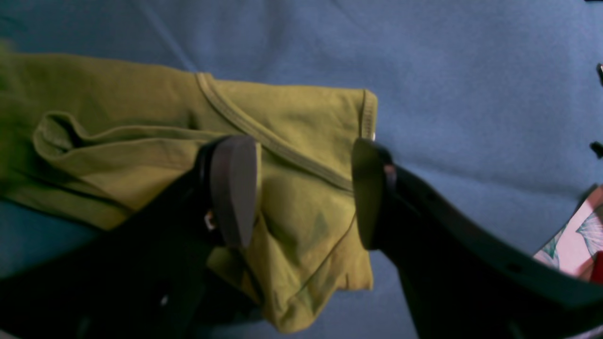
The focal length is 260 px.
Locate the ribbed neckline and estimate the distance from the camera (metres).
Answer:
[269, 141], 0.141 metres

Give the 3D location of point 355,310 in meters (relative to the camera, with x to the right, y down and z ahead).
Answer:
(0.037, 0.096, 0.177)

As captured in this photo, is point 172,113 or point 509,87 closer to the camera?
point 172,113

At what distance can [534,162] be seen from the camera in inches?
7.25

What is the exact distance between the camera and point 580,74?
188 mm

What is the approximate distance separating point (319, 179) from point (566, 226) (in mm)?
184

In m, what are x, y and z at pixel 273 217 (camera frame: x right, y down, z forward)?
(-0.015, 0.025, 0.135)

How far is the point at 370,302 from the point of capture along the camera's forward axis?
0.582ft

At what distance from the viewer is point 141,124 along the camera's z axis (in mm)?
139

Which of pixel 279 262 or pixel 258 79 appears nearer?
pixel 279 262

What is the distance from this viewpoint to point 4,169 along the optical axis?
163 mm

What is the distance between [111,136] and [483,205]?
0.24 metres

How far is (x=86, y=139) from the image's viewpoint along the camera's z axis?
14.2 centimetres

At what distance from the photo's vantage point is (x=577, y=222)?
0.582 ft

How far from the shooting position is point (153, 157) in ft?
0.46

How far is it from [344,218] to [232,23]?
17.3cm

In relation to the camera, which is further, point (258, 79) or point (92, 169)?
point (258, 79)

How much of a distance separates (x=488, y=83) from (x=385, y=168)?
6.71 inches
